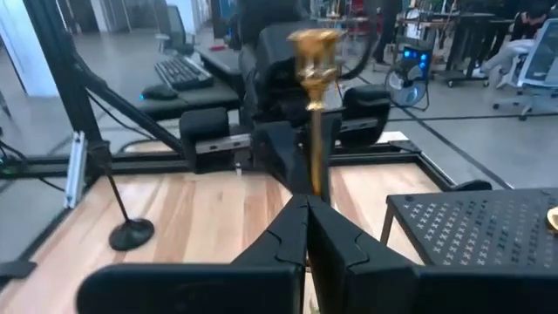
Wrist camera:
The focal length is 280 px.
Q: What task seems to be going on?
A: Moving a gold, stemmed object with a gripper.
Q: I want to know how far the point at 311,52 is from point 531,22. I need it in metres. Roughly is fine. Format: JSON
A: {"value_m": 4.73}
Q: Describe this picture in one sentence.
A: A black gripper holds up a shiny gold object with a slim stem over a wooden work surface, with a perforated black stand on the right and an office or lab space with chairs and a keyboard behind.
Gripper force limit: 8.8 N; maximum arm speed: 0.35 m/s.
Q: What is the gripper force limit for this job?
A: 8.8 N
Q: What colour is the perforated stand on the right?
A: The perforated stand is black.
